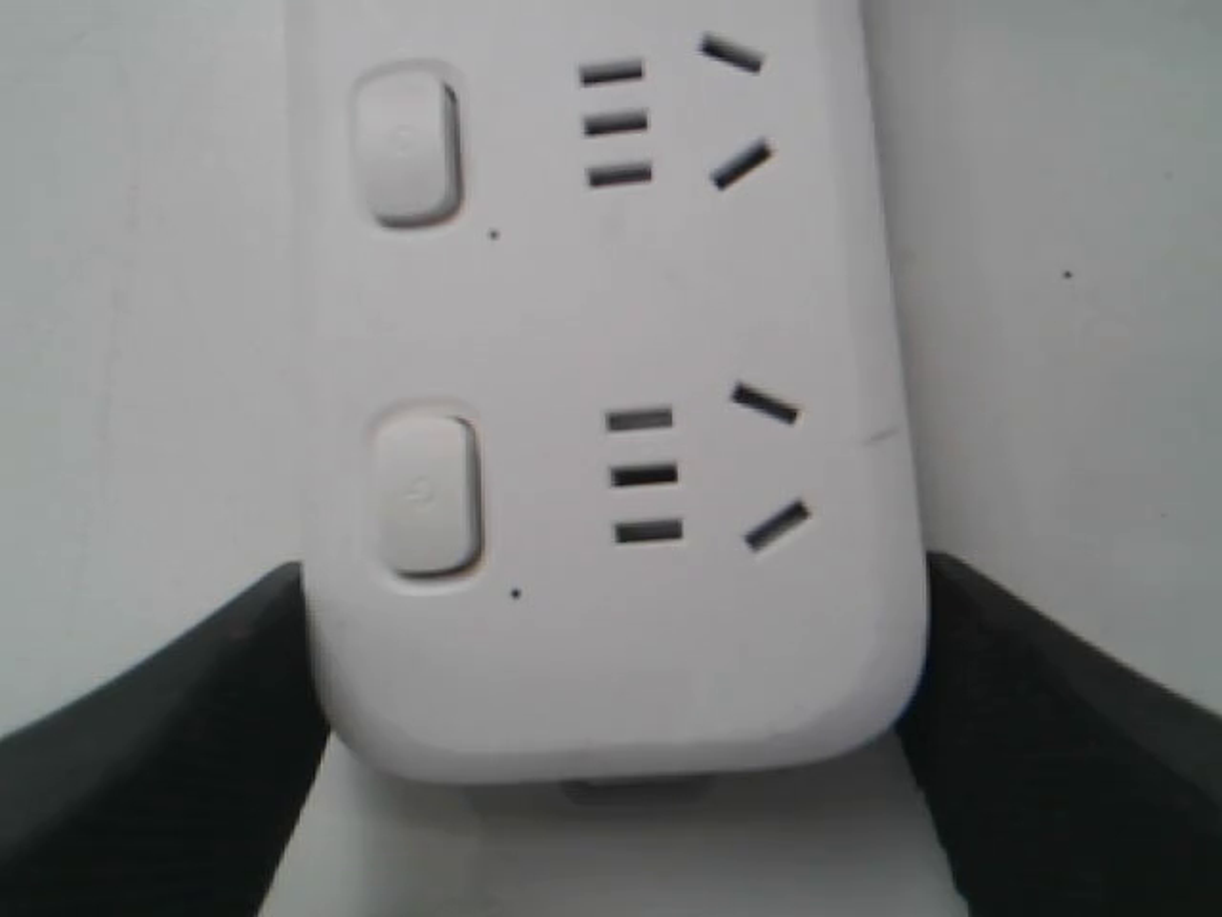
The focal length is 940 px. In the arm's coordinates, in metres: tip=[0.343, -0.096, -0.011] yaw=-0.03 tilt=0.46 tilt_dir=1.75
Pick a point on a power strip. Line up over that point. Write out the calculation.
Power strip: at (613, 539)
Spot straight below the gripper: (620, 666)
Offset right in the image ≈ 0.001 m
Offset up in the image ≈ 0.017 m
Image right, in the arm's axes = (cos(yaw), sin(yaw)) = (cos(-0.03), sin(-0.03)) = (1.000, -0.030)
Image up, in the arm's axes = (-sin(yaw), cos(yaw)) = (0.030, 1.000)
Move = offset right · image right + offset up · image up = 0.001 · (1.000, -0.030) + 0.017 · (0.030, 1.000) = (0.002, 0.017) m
Target = tip + move = (0.343, -0.096) + (0.002, 0.017) = (0.345, -0.079) m
Distance to move = √(0.002² + 0.017²) = 0.017 m
Already lined up (within 0.02 m)? 0.017 < 0.02, so yes
